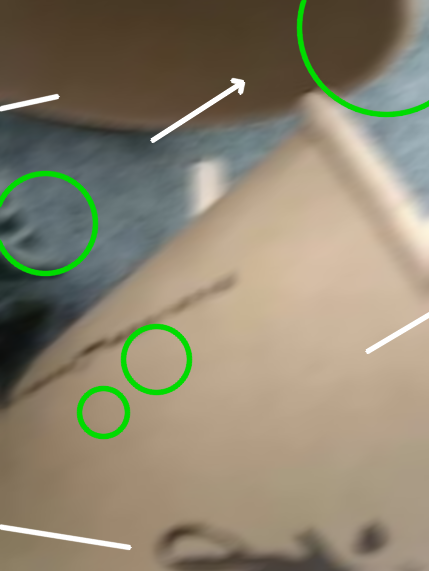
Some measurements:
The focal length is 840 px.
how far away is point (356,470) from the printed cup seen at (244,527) 1.4 cm
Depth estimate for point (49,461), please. 10.1 cm
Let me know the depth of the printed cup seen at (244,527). 9.1 cm
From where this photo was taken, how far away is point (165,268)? 10.2 cm
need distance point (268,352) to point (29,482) 3.5 cm
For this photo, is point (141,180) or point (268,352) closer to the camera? Point (268,352)
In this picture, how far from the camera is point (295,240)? 9.4 cm
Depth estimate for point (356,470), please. 8.7 cm
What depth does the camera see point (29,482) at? 10.1 cm
